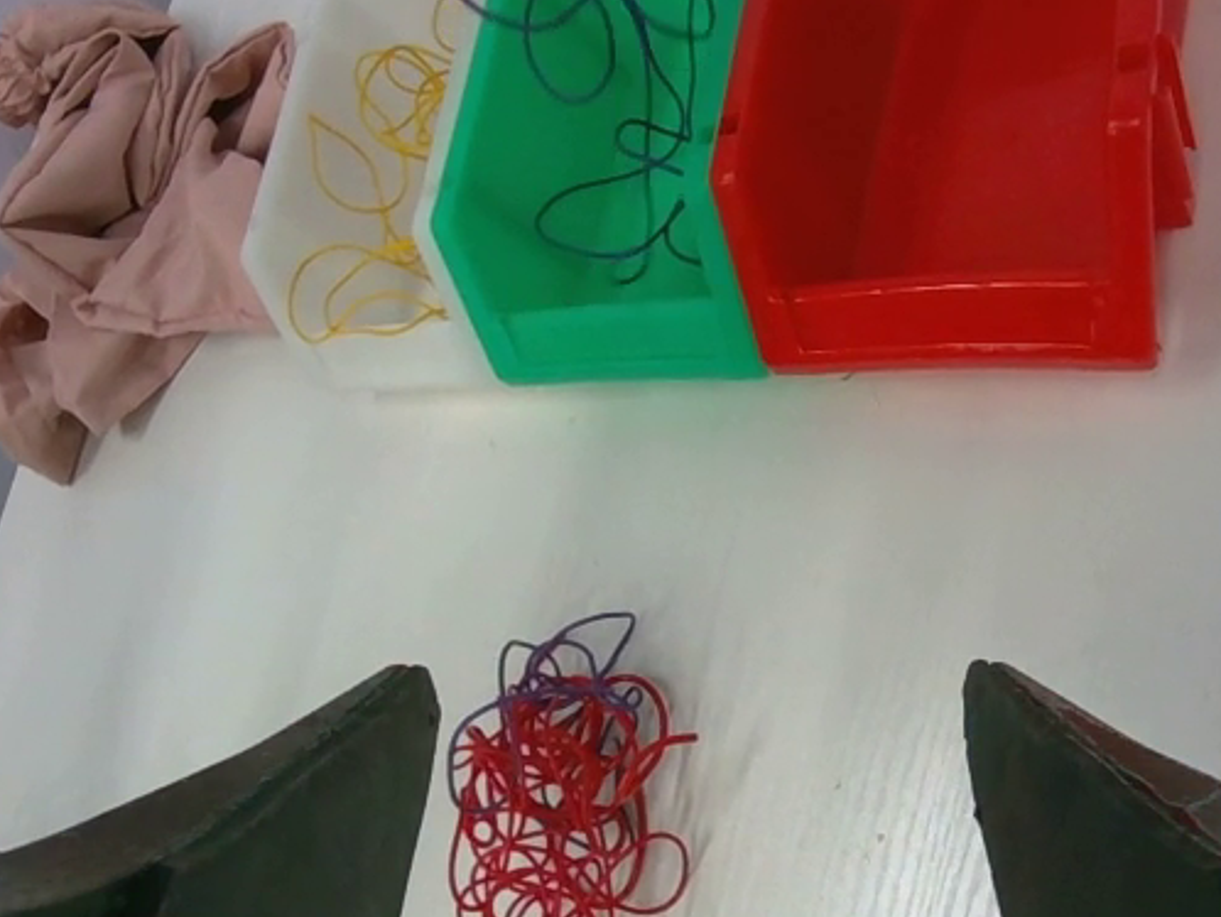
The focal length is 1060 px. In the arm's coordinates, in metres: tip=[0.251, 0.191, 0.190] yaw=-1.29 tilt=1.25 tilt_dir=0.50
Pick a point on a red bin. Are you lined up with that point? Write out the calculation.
Red bin: at (957, 123)
Going straight down, the gripper lands at: (1052, 783)
Error right in the image ~ -0.008 m
Error up in the image ~ 0.221 m
Image right, in the arm's axes = (cos(yaw), sin(yaw)) = (cos(-1.29), sin(-1.29)) = (0.277, -0.961)
Image up, in the arm's axes = (-sin(yaw), cos(yaw)) = (0.961, 0.277)
Move = error right * image right + error up * image up = -0.008 * (0.277, -0.961) + 0.221 * (0.961, 0.277) = (0.210, 0.069) m
Target = tip + move = (0.251, 0.191) + (0.210, 0.069) = (0.461, 0.260) m
Length of the move = sqrt(0.210**2 + 0.069**2) = 0.221 m
Lined up (within 0.02 m)? 0.221 >= 0.02, so no
